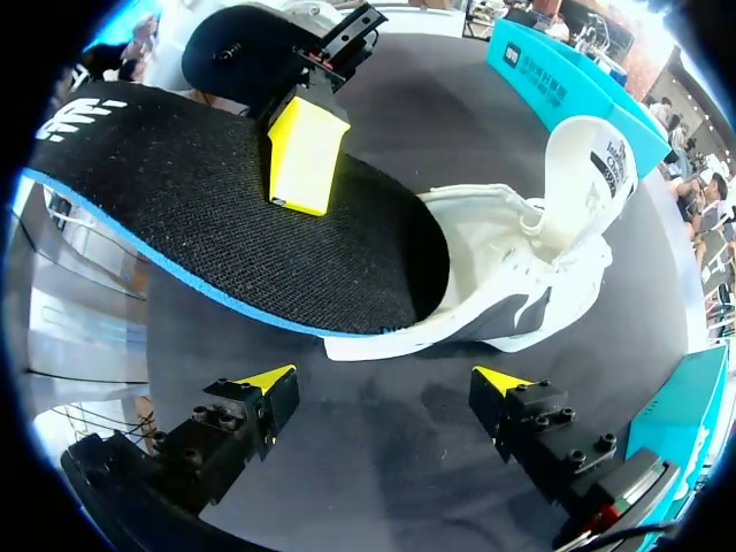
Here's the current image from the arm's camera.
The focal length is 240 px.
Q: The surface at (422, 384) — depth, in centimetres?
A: 19.1 centimetres
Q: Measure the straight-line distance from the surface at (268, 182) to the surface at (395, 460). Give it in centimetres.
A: 22.2 centimetres
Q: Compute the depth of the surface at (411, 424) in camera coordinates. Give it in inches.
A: 7.2 inches
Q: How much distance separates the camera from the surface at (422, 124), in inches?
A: 10.7 inches
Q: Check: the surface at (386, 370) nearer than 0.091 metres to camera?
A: No
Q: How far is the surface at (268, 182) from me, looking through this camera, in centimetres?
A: 6.7 centimetres
